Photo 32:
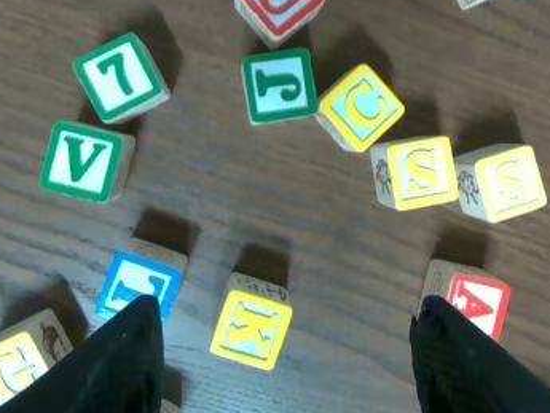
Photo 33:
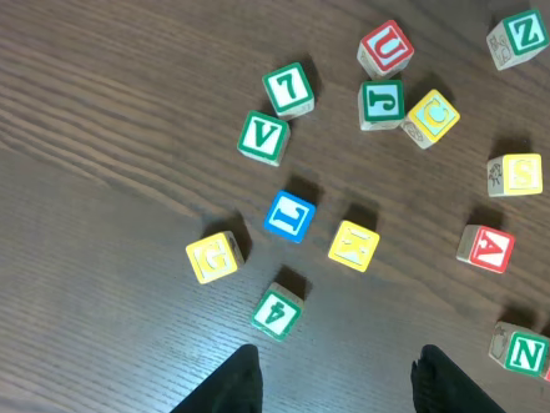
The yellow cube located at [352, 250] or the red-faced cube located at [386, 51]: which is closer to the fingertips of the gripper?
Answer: The yellow cube
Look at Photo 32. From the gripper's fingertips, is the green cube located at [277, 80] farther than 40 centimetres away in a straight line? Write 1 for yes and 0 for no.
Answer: 0
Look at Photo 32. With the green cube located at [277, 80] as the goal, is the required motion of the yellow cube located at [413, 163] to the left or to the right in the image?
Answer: Left
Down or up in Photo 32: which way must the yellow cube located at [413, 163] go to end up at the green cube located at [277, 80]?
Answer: Up
